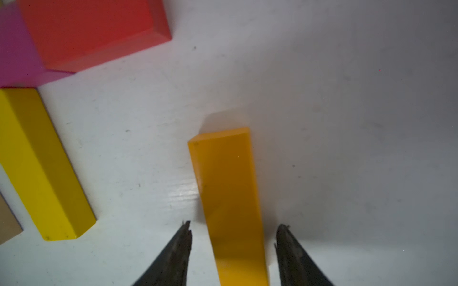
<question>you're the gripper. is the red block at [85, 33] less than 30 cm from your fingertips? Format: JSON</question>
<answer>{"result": true}</answer>
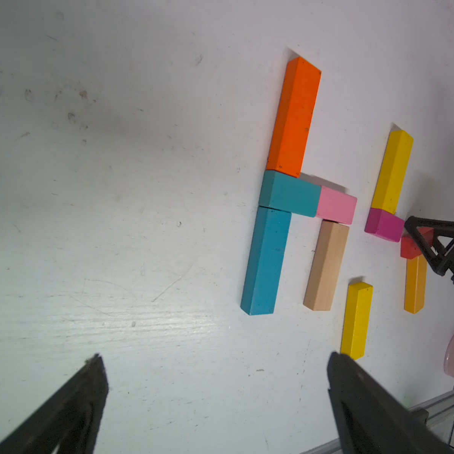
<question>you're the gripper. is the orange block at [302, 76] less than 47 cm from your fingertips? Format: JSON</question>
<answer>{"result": true}</answer>
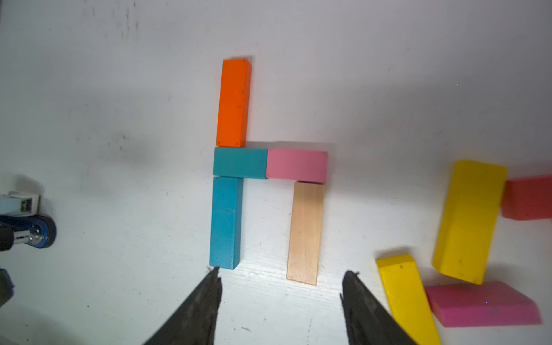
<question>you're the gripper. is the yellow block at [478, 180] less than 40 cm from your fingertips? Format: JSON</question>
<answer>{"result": true}</answer>
